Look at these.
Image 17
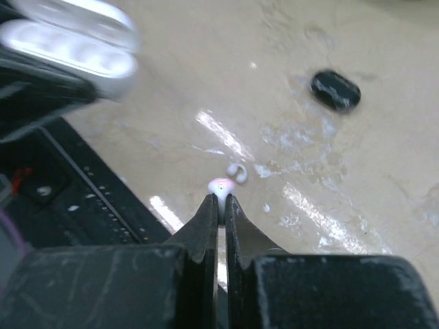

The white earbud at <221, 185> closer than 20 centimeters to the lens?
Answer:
Yes
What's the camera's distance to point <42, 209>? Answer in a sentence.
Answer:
I'd estimate 37.8 centimeters.
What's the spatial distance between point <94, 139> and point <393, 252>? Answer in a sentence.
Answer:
I'd say 42.2 centimeters.
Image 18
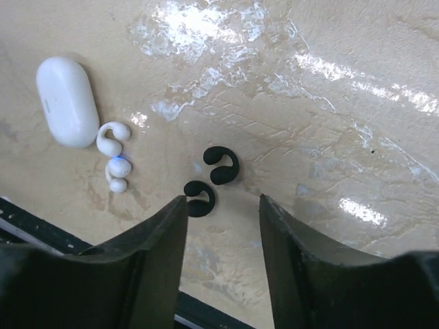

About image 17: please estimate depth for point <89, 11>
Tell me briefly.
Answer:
Maybe 13.3 centimeters.
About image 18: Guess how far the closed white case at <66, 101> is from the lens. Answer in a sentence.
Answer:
I'd estimate 18.9 centimeters.
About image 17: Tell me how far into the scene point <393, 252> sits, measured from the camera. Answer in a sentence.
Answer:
It's about 30.3 centimeters away.
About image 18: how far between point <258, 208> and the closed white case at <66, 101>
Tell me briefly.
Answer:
15.6 centimeters
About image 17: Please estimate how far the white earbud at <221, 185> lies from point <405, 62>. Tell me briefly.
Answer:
Looks like 35.3 centimeters.
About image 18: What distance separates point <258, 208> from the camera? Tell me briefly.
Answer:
Roughly 19.3 centimeters.
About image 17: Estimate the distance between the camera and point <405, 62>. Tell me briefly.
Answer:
35.4 centimeters.
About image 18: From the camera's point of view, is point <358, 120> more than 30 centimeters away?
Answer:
No
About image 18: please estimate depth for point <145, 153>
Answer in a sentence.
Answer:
I'd estimate 20.7 centimeters.
